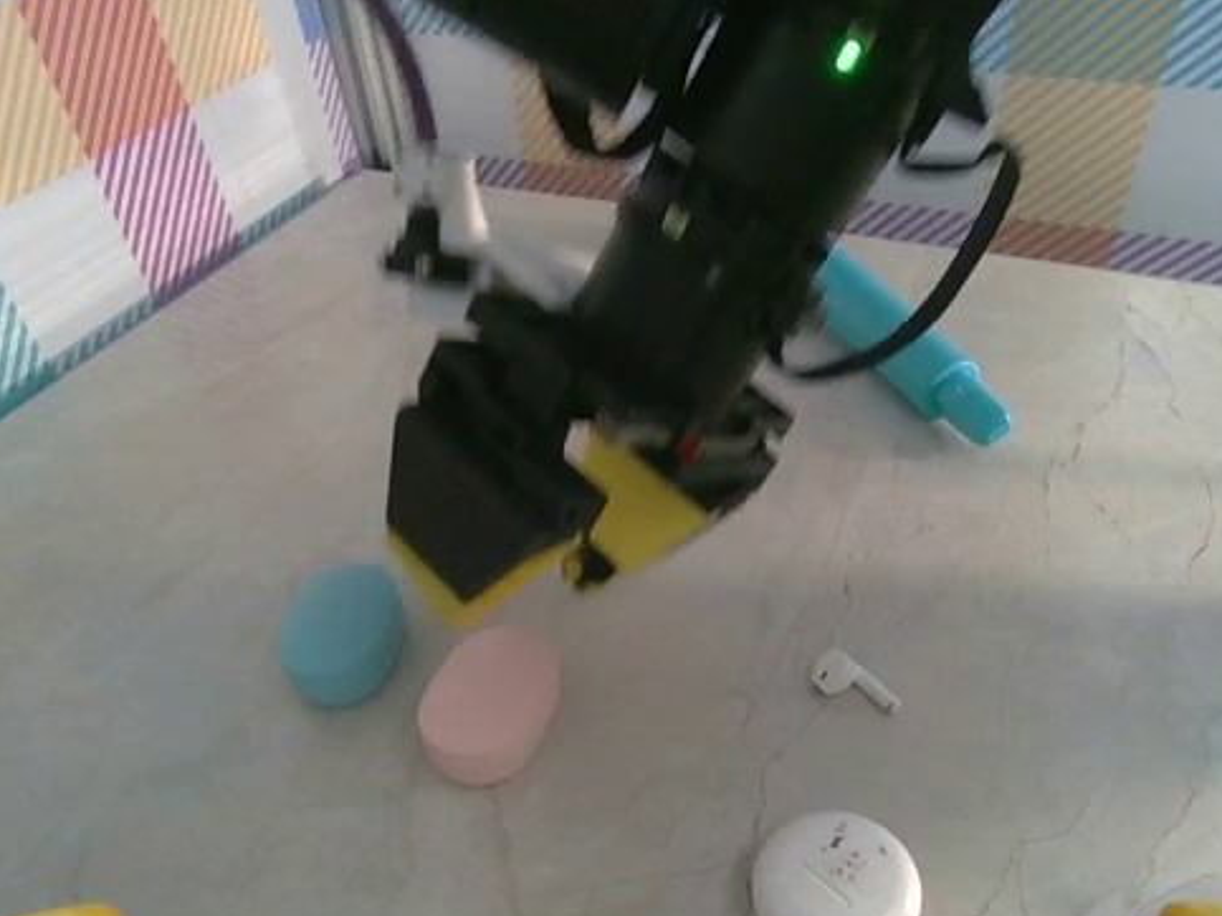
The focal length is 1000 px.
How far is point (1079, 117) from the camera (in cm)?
60.1
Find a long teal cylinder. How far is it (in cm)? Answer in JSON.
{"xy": [934, 375], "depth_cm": 46.2}
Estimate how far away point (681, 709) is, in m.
0.365
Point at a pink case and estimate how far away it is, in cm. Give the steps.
Pixel: (489, 699)
Edges: (453, 777), (528, 628)
Size in pixels = √((528 − 453)² + (777 − 628)²) = 167 px
Actual size ≈ 6.1 cm
Distance from the camera = focal length × actual size ÷ size in pixels = 1000 × 6.1 ÷ 167 = 36.5 cm
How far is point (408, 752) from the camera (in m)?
0.359
